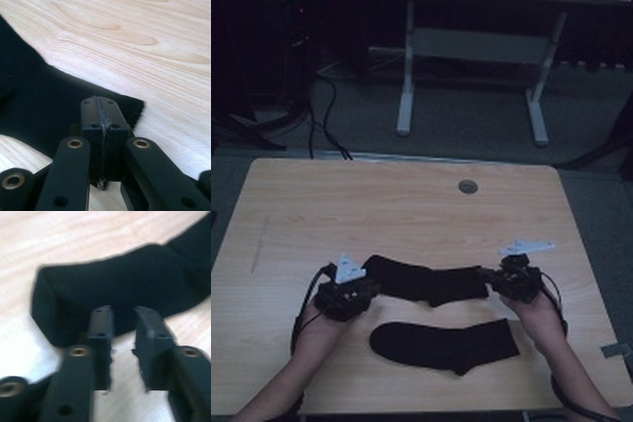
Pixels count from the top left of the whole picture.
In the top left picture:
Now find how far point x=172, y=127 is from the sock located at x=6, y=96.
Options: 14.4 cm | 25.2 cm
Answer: 14.4 cm
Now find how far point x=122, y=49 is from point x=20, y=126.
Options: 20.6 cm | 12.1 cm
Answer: 12.1 cm
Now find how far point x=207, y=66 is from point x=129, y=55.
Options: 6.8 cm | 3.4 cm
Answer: 6.8 cm
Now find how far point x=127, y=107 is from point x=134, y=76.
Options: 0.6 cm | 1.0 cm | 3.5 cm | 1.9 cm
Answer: 3.5 cm
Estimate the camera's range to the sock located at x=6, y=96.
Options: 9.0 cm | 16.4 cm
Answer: 16.4 cm
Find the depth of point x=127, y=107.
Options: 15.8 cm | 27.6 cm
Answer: 15.8 cm
